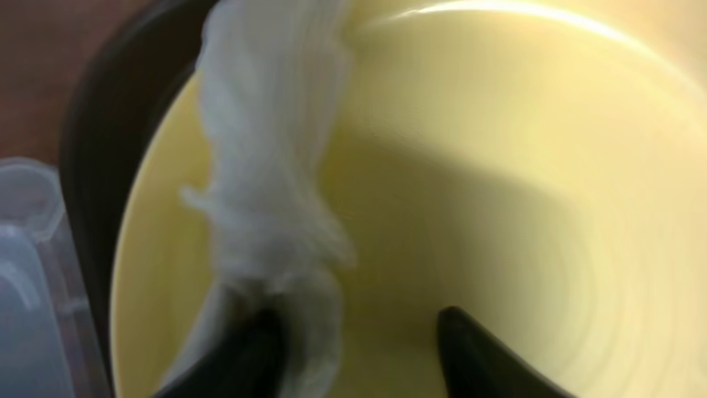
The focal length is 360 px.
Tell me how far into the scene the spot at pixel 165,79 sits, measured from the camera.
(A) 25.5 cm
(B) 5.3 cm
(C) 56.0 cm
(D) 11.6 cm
(D)

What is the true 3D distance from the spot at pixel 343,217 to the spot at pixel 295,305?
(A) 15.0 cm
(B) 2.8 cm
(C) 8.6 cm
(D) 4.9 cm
(B)

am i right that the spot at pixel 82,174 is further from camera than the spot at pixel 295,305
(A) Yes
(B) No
(A)

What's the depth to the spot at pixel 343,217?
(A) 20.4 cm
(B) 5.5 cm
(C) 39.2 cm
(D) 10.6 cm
(D)

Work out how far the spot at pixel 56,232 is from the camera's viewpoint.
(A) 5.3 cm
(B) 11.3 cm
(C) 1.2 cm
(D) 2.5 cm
(B)

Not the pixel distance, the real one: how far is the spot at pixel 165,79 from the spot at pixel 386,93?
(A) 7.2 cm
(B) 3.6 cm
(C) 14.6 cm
(A)

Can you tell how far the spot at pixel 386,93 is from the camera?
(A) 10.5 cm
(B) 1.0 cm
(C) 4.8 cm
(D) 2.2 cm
(A)

